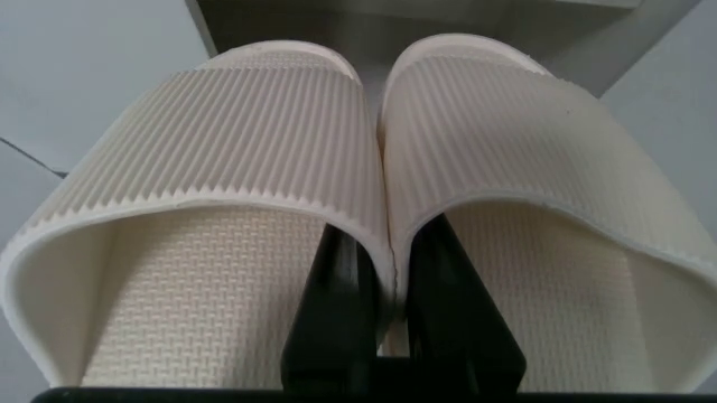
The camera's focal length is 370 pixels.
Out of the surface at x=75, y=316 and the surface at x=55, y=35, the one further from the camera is the surface at x=55, y=35.
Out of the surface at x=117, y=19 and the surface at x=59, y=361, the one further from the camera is the surface at x=117, y=19.
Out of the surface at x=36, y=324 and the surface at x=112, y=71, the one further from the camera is the surface at x=112, y=71.
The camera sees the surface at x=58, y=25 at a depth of 20 centimetres.
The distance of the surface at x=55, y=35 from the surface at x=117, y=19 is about 5 centimetres.
